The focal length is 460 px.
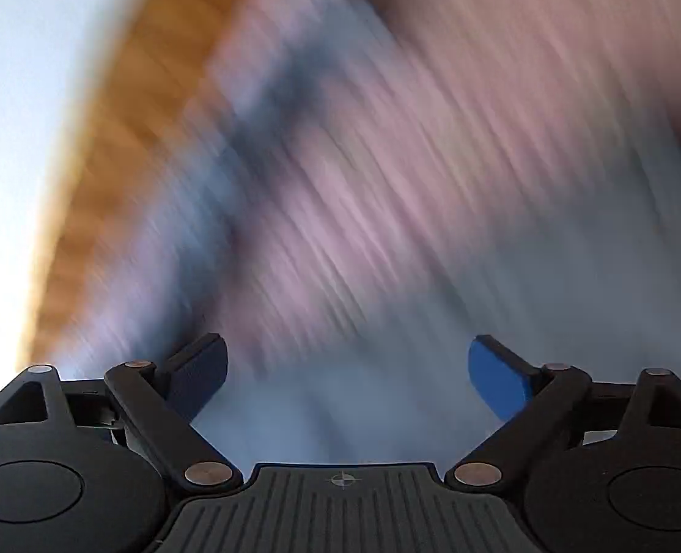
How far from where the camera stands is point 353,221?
1.341 feet

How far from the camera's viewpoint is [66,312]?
0.72 metres

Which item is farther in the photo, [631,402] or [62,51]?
[62,51]

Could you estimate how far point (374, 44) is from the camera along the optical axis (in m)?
0.43

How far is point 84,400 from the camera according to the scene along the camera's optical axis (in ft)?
0.27

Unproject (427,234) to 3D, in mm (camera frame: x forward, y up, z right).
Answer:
(343, 32, 66)

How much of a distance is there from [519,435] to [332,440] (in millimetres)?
376

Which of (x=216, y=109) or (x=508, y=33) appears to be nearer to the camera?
(x=508, y=33)

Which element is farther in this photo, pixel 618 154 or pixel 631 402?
pixel 618 154

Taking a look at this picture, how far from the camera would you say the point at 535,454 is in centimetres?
6.5

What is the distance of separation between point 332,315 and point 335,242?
0.222 ft

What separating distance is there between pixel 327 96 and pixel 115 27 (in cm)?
30.8

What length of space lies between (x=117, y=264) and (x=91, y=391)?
0.70m

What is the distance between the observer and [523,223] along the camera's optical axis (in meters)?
0.28

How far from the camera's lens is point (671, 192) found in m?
0.21

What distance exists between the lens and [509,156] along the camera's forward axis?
29.8 cm

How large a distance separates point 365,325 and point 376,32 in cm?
30.0

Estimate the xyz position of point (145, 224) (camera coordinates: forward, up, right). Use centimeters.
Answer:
(66.4, 7.9, -30.6)

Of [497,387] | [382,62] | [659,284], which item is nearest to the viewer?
[497,387]

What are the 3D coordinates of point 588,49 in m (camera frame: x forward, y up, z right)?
(0.255, 0.156, 0.173)

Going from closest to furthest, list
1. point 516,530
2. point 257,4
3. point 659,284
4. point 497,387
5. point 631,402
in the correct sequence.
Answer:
point 516,530
point 631,402
point 497,387
point 659,284
point 257,4

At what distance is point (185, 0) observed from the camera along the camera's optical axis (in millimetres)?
490

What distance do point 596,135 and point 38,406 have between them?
0.31m
